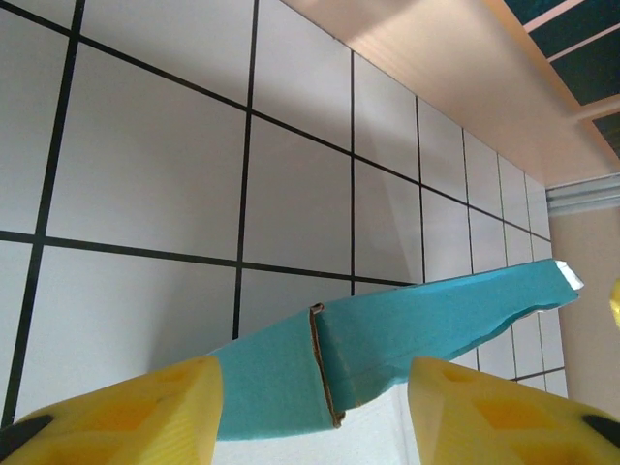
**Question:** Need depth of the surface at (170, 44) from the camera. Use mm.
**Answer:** 216 mm.

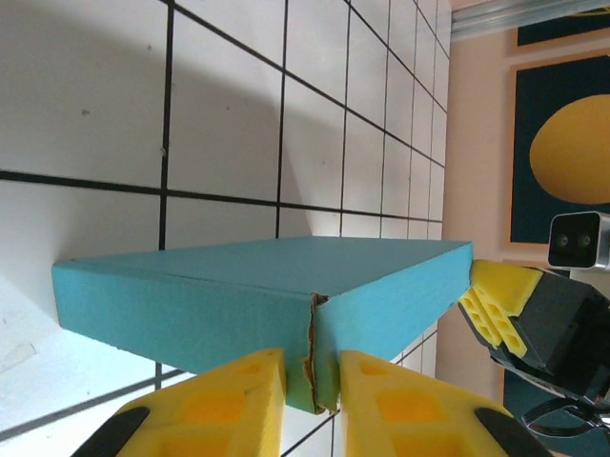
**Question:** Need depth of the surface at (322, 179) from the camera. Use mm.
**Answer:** 334 mm.

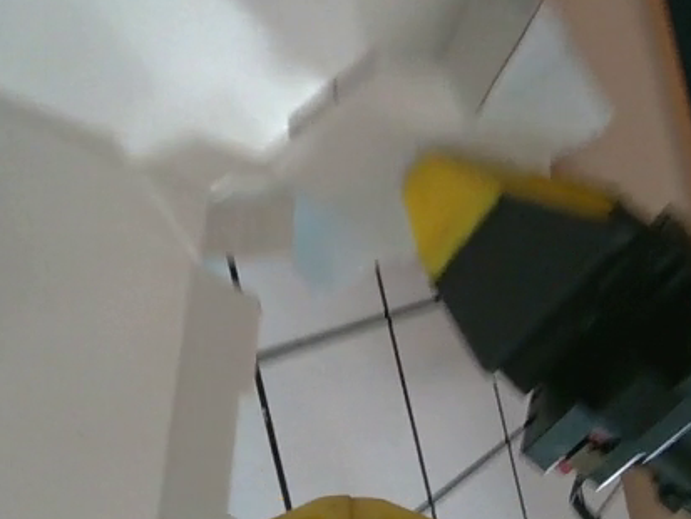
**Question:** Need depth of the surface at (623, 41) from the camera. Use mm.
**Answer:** 579 mm.

